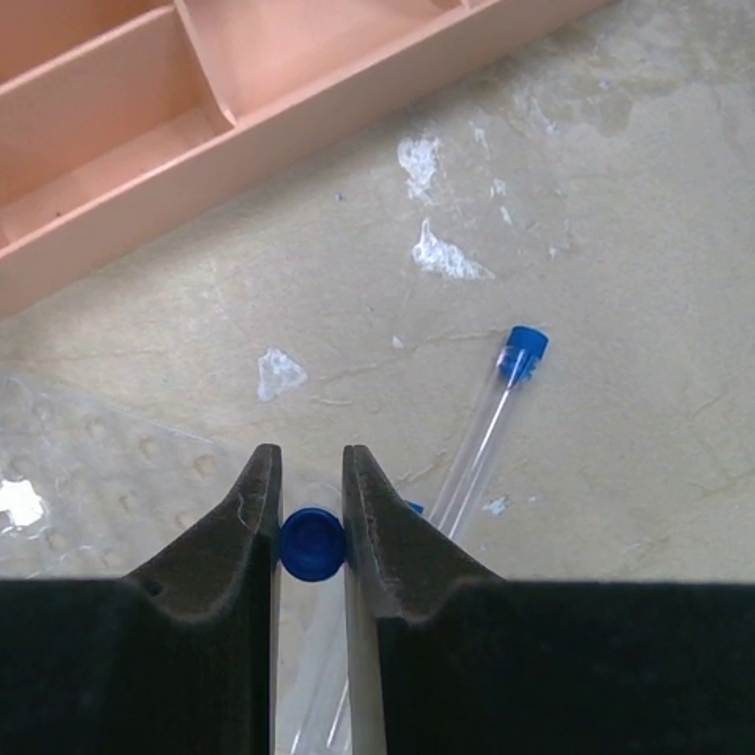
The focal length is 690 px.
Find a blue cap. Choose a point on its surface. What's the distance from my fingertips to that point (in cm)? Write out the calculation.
Where the fingertips would meet: pixel (313, 458), depth ≈ 15.0 cm
Blue cap: pixel (310, 530), depth ≈ 12.4 cm
Ahead = object depth - fingertip depth = 12.4 - 15.0 = -2.6 cm
Right of the fingertips ≈ 0.0 cm
Down from the fingertips ≈ 1.1 cm
Total distance = √(ahead² + right² + down²) = √((-2.6)² + 0.0² + 1.1²) = 2.8 cm
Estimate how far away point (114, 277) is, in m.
0.233
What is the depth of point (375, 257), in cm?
23.7
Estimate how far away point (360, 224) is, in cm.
23.8
